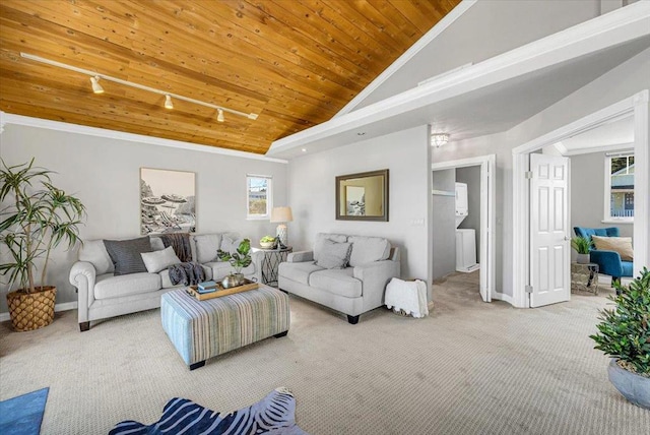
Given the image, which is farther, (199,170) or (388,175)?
(199,170)

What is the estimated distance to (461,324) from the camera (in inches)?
129

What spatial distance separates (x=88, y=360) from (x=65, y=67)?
9.31ft

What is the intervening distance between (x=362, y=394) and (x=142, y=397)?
153 centimetres

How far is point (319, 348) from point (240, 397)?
2.95ft

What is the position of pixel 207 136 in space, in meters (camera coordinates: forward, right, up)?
(4.79, -1.96, 1.35)

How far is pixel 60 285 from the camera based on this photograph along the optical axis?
12.4ft

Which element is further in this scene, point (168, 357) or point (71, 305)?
point (71, 305)

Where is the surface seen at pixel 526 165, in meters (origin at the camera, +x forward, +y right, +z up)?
(3.88, 2.72, 0.71)

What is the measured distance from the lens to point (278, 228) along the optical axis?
17.9 ft

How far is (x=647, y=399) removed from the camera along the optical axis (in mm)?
1824

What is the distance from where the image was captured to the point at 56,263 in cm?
375

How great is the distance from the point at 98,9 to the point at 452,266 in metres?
6.46

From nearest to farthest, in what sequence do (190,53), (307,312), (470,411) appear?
(470,411), (190,53), (307,312)

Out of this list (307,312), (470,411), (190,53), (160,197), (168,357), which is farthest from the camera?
(160,197)

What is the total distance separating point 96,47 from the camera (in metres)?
2.80

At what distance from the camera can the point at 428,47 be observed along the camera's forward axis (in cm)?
355

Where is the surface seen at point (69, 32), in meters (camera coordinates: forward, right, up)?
(2.62, -2.33, 1.69)

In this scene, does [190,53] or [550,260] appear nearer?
[190,53]

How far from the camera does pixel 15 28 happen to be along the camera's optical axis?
2.53m

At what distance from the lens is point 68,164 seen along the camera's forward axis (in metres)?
3.84

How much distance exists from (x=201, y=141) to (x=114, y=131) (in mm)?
1208

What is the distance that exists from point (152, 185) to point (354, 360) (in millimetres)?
3938
